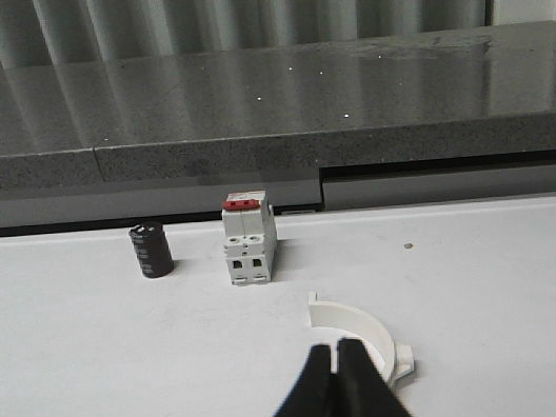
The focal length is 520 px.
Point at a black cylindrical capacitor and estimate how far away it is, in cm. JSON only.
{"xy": [152, 250], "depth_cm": 48.2}
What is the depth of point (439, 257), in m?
0.481
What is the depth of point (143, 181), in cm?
56.3
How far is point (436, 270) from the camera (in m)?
0.464
